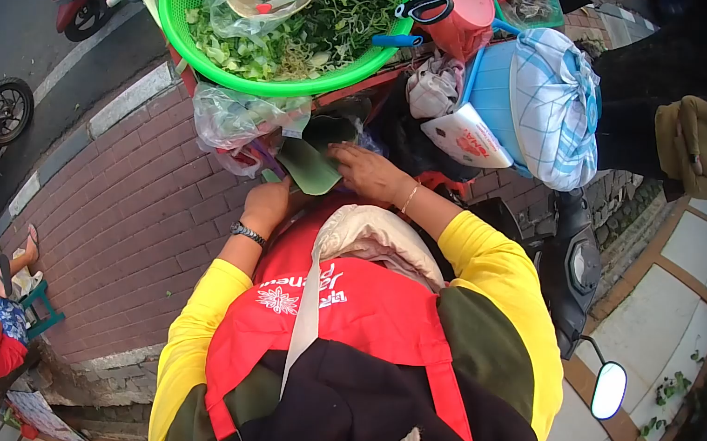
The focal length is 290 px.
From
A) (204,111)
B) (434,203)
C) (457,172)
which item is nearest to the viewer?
(204,111)

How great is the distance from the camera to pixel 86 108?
107.6 centimetres

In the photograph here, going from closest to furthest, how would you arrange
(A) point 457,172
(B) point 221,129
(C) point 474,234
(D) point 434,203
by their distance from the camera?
(B) point 221,129 < (C) point 474,234 < (D) point 434,203 < (A) point 457,172

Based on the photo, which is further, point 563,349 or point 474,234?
point 563,349

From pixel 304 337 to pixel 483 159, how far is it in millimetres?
412

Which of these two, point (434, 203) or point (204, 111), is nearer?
point (204, 111)

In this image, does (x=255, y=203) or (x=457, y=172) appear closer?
(x=255, y=203)

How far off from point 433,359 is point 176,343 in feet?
1.06

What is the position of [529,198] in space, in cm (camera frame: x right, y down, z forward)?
(111.3, -14.9, 154.9)

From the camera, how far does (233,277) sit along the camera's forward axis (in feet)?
1.31

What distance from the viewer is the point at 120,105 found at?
985 mm

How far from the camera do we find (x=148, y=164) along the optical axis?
3.669 ft

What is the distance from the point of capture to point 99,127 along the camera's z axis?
1.00m

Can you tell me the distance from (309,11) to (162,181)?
1162 mm

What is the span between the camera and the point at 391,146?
618mm

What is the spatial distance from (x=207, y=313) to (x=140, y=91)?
1.31 meters

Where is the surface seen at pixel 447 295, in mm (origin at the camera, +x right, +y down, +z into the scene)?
(92, 70, 258)

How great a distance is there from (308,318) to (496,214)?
0.94 m

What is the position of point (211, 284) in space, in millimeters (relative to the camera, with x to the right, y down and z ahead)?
(-215, 98, 390)

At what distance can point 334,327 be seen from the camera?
253mm

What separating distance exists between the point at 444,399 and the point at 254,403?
0.486 ft

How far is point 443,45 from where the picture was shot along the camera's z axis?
0.42 metres

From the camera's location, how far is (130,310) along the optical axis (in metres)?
1.27
